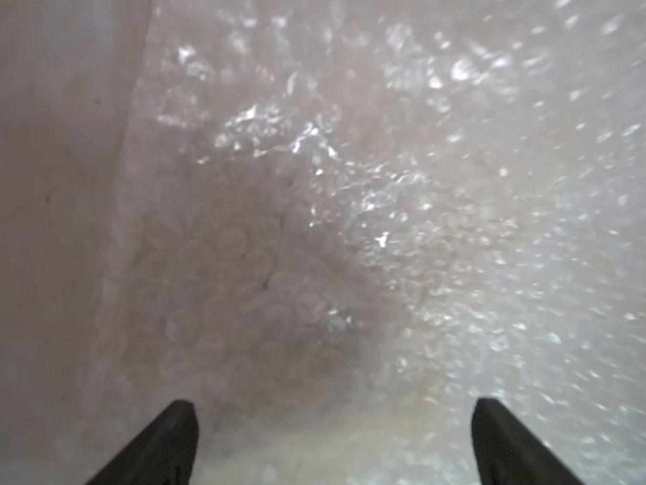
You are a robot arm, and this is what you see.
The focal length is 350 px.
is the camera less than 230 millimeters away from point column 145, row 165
yep
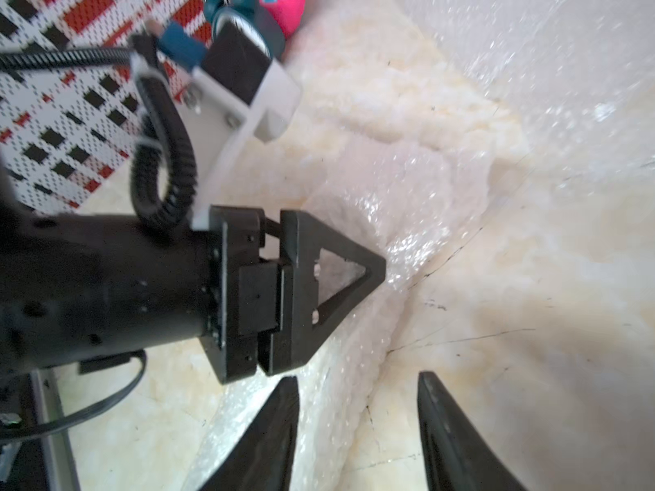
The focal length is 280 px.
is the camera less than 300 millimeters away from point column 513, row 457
yep
